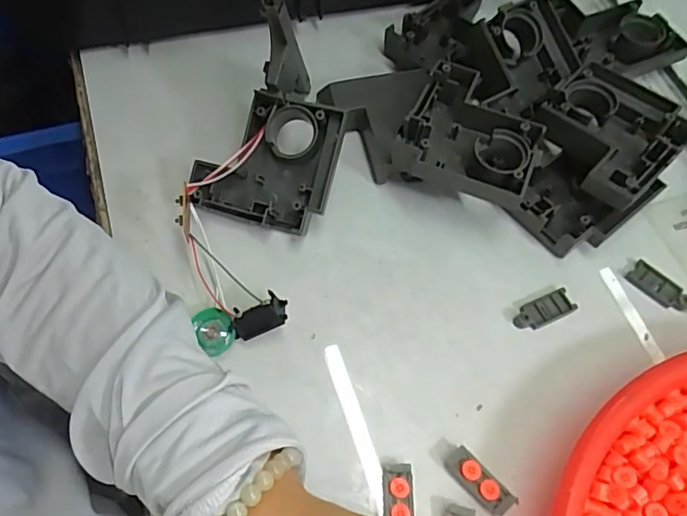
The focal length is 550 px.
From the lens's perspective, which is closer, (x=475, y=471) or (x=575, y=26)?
(x=475, y=471)

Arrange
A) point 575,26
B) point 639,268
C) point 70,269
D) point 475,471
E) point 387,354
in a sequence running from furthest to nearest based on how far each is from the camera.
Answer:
point 575,26
point 639,268
point 387,354
point 475,471
point 70,269

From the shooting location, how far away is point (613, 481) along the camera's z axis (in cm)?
25.9

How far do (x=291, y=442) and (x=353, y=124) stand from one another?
22.6 cm

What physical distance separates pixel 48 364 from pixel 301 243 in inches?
6.21

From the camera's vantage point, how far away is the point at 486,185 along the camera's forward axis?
1.036ft

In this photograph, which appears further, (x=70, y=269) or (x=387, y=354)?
(x=387, y=354)

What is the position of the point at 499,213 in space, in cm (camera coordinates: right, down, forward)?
(9.5, -2.7, 35.5)

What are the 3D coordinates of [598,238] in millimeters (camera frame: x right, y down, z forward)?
(144, -10, 330)

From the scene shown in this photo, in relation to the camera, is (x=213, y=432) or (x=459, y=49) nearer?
(x=213, y=432)

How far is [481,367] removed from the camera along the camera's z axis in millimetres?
306

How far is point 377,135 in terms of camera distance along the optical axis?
0.36 meters

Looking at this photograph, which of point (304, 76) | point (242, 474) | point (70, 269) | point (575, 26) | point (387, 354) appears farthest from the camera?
point (575, 26)

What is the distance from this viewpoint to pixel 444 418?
0.954 ft

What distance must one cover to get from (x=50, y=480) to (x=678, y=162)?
414mm

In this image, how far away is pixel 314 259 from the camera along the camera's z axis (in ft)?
1.08

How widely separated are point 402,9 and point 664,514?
1.231 ft

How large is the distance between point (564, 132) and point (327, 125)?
144 millimetres

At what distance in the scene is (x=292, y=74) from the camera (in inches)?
13.28

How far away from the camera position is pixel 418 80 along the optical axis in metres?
0.36

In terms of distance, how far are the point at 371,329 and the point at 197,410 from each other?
125 millimetres

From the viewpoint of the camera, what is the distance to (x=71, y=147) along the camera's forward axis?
18.98 inches

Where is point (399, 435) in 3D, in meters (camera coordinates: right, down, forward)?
(0.028, 0.093, 0.284)
